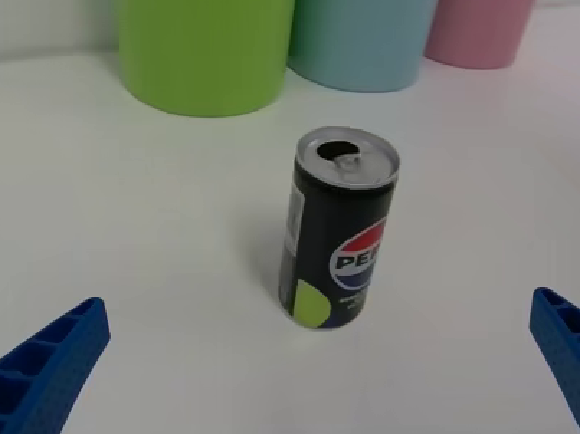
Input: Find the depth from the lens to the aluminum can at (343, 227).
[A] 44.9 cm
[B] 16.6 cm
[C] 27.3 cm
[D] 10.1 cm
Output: [C]
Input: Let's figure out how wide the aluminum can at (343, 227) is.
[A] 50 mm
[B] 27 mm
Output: [A]
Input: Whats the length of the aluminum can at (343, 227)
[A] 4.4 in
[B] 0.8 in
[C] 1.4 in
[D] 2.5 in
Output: [A]
